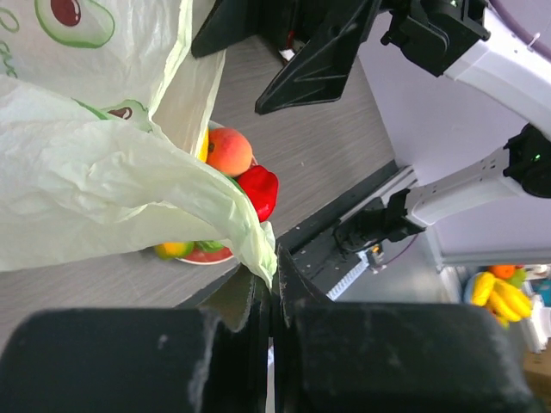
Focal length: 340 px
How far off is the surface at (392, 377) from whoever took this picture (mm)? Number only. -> 30
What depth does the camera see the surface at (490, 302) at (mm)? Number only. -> 1018
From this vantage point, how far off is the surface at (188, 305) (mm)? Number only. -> 477
